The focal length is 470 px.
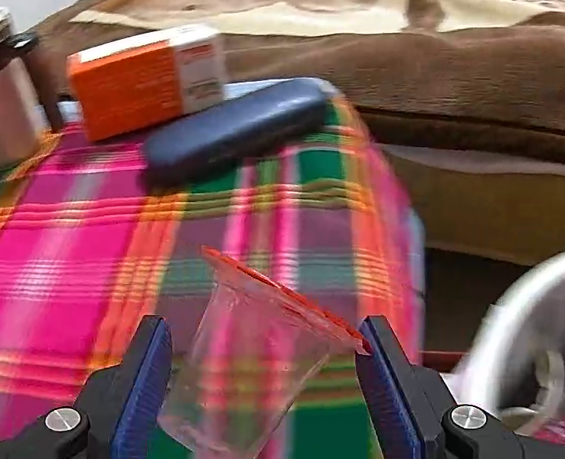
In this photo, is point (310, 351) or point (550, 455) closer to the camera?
point (550, 455)

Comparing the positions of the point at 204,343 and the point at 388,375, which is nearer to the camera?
the point at 388,375

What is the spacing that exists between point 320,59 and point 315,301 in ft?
1.438

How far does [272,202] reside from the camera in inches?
11.71

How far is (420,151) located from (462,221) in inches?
4.22

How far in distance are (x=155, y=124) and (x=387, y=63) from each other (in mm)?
317

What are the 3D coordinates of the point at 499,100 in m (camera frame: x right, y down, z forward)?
(0.258, -0.149, 0.502)

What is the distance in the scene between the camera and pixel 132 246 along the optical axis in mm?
281

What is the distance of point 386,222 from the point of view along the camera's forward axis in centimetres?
29.9

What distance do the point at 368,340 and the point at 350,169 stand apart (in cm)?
22.4

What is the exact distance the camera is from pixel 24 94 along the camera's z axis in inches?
14.09

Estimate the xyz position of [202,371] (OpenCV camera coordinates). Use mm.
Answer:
(-21, 38, 123)

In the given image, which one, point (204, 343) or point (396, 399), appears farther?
point (204, 343)

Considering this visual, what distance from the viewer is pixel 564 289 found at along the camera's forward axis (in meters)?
0.234

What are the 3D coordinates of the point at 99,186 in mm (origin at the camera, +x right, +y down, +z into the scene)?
(-136, -32, 335)

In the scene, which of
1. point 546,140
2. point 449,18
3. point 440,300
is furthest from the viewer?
point 449,18

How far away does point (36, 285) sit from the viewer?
0.261m

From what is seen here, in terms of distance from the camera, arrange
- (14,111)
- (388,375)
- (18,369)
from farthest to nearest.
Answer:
(14,111) → (18,369) → (388,375)

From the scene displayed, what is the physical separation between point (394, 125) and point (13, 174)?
41.4 cm

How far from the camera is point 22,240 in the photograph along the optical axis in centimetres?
29.6

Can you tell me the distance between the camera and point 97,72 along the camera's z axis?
0.339 meters

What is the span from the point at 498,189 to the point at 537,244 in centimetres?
9.8

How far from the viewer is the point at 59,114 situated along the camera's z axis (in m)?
0.362
